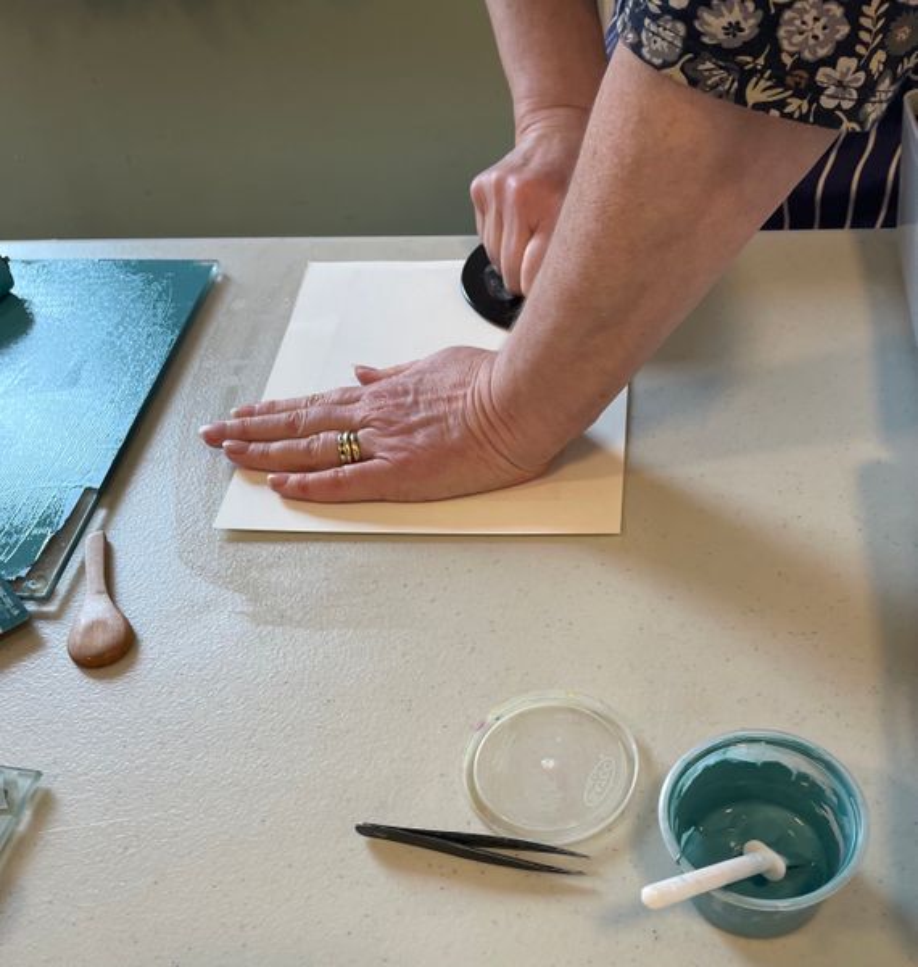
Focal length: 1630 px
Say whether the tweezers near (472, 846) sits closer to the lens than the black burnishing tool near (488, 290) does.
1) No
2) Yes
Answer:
2
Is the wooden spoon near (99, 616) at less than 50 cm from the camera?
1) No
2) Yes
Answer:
1
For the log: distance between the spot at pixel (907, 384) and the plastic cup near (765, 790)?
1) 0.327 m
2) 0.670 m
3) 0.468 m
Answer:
1
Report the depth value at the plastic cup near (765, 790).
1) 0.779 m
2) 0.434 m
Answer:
1
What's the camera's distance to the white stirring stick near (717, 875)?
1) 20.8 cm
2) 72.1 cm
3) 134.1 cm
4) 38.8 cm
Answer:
2
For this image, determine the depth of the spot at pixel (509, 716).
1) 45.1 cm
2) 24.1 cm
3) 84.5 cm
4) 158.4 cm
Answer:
3
